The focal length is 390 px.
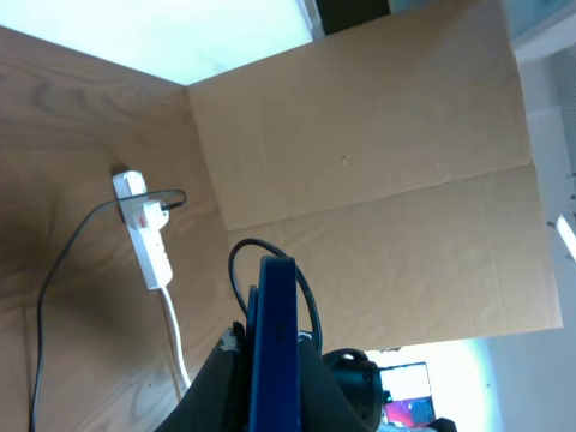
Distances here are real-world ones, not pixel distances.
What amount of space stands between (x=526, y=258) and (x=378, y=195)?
36.7 centimetres

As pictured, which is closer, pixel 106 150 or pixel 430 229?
pixel 106 150

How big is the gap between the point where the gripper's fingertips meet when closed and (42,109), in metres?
0.568

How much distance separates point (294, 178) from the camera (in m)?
0.996

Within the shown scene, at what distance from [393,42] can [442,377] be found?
330.8 cm

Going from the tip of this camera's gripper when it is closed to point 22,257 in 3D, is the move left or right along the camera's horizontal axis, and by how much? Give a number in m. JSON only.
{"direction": "left", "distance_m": 0.305}

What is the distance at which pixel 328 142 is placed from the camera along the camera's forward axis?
0.961 metres

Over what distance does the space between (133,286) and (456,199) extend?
731mm

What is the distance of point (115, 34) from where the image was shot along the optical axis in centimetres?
61.2

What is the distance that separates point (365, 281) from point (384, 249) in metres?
0.099

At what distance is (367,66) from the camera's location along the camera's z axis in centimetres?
91.0

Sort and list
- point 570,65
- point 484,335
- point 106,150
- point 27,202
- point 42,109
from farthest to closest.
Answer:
point 570,65 → point 484,335 → point 106,150 → point 42,109 → point 27,202

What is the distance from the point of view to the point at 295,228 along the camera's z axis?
1.022 meters

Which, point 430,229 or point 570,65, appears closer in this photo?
point 430,229

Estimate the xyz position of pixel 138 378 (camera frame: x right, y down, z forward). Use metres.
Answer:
(-0.232, 0.251, 0.589)

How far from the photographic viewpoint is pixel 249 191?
102.9 cm

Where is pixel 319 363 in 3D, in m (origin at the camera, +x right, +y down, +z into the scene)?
(0.006, 0.029, 0.078)

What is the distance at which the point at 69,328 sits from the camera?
481 mm

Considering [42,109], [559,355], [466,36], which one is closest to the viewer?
[42,109]

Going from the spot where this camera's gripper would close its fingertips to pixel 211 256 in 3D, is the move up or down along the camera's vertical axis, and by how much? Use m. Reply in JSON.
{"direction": "down", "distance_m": 0.065}

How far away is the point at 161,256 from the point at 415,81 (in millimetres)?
672

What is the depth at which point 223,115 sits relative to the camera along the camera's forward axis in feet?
3.297

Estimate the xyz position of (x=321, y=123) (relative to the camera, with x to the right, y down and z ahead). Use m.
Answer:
(0.079, -0.227, 0.957)

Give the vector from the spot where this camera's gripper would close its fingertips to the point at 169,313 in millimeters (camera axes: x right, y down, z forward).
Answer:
(-215, 148, 619)

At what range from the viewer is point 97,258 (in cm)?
56.1

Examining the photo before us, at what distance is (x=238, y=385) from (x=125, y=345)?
581mm

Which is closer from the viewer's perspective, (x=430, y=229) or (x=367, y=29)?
(x=367, y=29)
